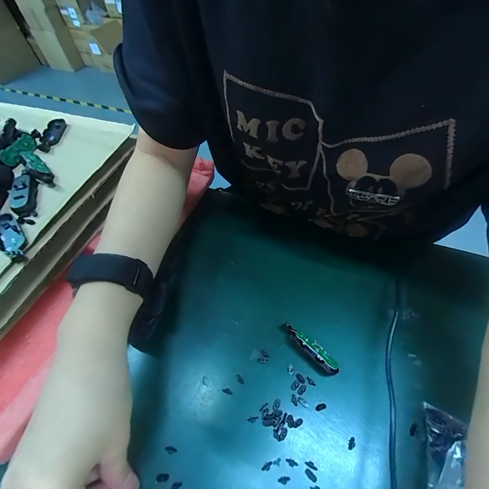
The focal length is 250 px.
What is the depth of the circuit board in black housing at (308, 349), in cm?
23.1
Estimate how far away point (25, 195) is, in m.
0.24
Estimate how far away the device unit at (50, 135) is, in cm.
30.1
